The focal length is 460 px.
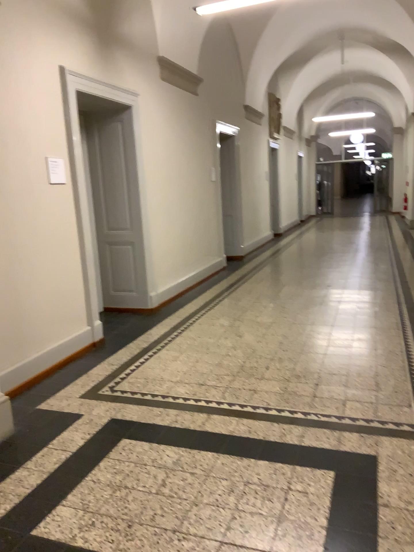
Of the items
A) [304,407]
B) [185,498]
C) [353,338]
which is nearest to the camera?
[185,498]

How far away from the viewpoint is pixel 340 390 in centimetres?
321

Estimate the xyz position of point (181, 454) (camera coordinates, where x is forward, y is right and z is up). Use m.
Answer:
(2.51, -0.14, -1.01)

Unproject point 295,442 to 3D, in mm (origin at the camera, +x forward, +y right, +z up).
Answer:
(2584, 503, -968)

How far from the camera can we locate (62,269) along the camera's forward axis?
3.89 meters

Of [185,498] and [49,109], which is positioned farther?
[49,109]

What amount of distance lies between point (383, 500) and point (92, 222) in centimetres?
329

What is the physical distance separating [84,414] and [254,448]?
3.85 ft

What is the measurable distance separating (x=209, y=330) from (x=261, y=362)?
1007 millimetres

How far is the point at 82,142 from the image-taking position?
13.4 feet

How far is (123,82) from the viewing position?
483 centimetres

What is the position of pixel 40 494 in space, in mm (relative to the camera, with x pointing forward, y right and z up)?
(2227, -801, -1086)

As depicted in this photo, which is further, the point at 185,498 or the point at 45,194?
the point at 45,194

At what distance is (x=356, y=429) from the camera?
269 cm

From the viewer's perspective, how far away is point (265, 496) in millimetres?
2152

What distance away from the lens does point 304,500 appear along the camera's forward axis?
2.11 metres

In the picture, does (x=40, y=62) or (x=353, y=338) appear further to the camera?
(x=353, y=338)

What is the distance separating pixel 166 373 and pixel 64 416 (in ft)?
2.97

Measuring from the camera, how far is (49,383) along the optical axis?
3.49 metres

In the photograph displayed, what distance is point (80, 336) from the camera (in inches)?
162

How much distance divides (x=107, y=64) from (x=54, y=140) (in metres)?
1.31

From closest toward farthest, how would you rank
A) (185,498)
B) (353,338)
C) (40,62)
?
(185,498), (40,62), (353,338)

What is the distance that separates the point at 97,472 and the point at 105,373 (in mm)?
1334
